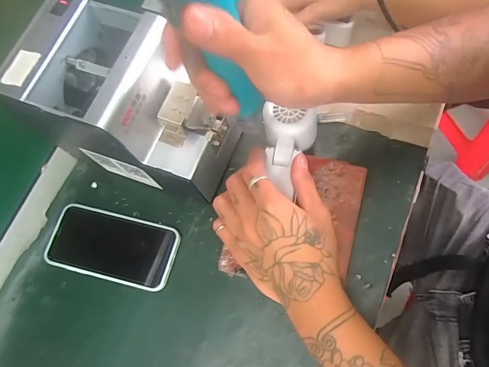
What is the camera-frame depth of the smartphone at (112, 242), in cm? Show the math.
Edge pixels: (52, 233), (172, 263)
Real size across the view ≈ 14.3 cm
Size in pixels = √((172 − 52)² + (263 − 233)²) = 124 px
Focal length ≈ 350 px
Distance = focal length × real size / size in pixels = 350 × 14.3 / 124 = 40.4 cm
